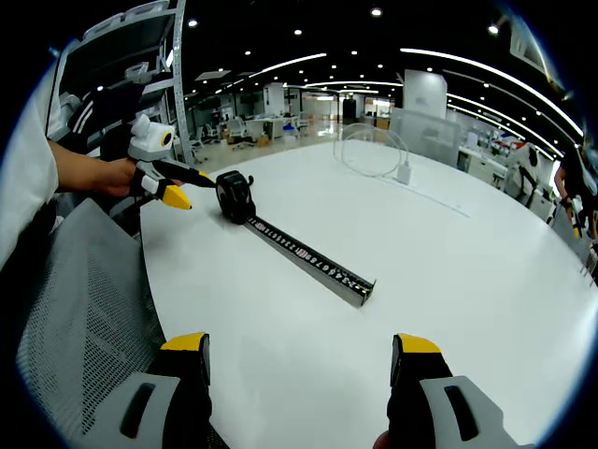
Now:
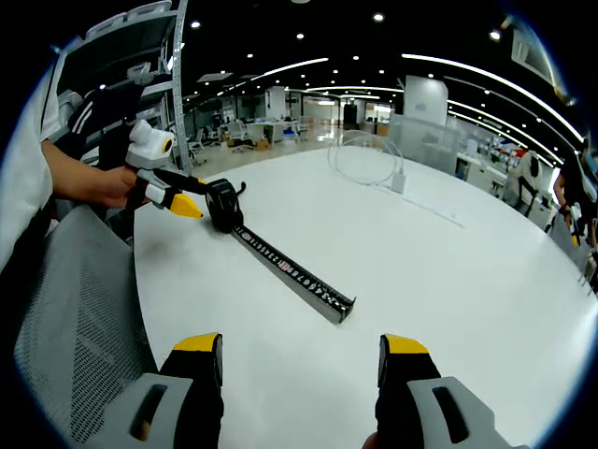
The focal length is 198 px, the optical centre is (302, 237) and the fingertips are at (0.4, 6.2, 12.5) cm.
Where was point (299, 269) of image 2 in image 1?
[317, 256]
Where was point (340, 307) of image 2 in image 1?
[361, 290]
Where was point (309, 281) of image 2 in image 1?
[328, 266]
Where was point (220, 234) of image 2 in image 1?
[232, 225]
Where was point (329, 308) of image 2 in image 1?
[350, 291]
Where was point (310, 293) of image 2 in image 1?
[330, 278]
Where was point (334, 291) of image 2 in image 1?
[353, 275]
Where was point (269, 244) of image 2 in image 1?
[285, 233]
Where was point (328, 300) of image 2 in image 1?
[349, 284]
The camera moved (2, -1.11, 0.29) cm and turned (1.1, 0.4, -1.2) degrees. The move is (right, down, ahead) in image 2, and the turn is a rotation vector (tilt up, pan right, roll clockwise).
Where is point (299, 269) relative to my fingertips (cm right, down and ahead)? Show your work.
In image 1: (317, 256)
Lens distortion: small
Corrected for the turn = (317, 256) rotated by (-1.1, -0.4, 1.2) degrees = (315, 260)
Parallax in x = 315 - 299 = 16 px
Pixels from centre = 315 - 302 = 13 px
Depth = (focal length × move right - pixels from centre × move ahead) / parallax = (198 × 2 - 13 × 0.29) / 16 = (396 - 3.77) / 16 = 392.23 / 16 = 24.5 cm
Right of the camera = (x - centre x) × depth / focal length = (299 - 302) × 24.5 / 198 = -0.4 cm
Down from the camera = (y - centre y) × depth / focal length = (269 - 237) × 24.5 / 198 = 4.0 cm
From the fingertips = (right, down, depth) - fingertips = (-0.4, 4.0, 24.5) - (0.4, 6.2, 12.5) = (-0.8, -2.2, 12.0) cm
Between the fingers? no
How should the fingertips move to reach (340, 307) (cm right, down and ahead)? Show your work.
In image 1: (361, 290)
Lens distortion: small
Corrected for the turn = (361, 290) rotated by (-1.1, -0.4, 1.2) degrees = (359, 295)
Parallax in x = 359 - 340 = 19 px
Pixels from centre = 359 - 302 = 57 px
Depth = (focal length × move right - pixels from centre × move ahead) / parallax = (198 × 2 - 57 × 0.29) / 19 = (396 - 16.53) / 19 = 379.47 / 19 = 20.0 cm
Right of the camera ≈ 4.1 cm
Down from the camera ≈ 7.5 cm
From the fingertips = (right, down, depth) - fingertips = (4.1, 7.5, 20.0) - (0.4, 6.2, 12.5) = (3.7, 1.3, 7.5) cm
Between the fingers? no
